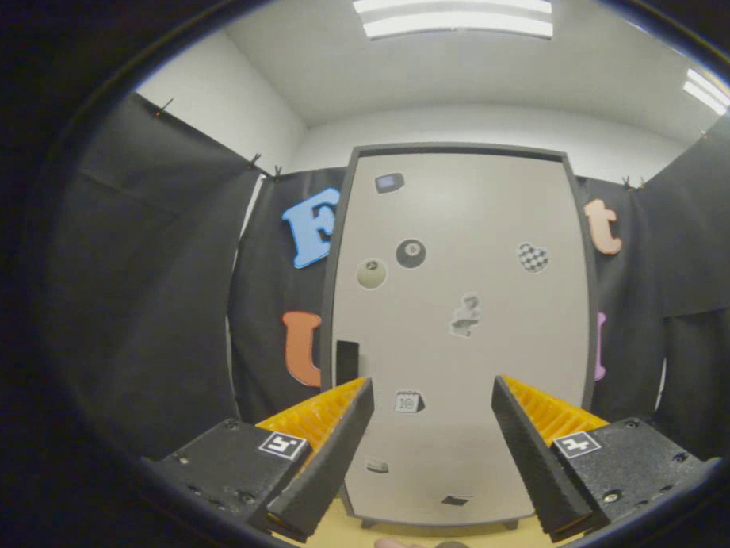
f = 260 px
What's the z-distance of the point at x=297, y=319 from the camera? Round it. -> about 109 cm
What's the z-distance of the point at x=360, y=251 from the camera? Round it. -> about 39 cm
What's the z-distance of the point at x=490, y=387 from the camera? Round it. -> about 28 cm
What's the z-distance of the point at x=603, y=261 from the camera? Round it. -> about 82 cm
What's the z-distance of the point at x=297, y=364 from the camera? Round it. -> about 103 cm
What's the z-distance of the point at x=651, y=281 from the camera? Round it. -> about 54 cm
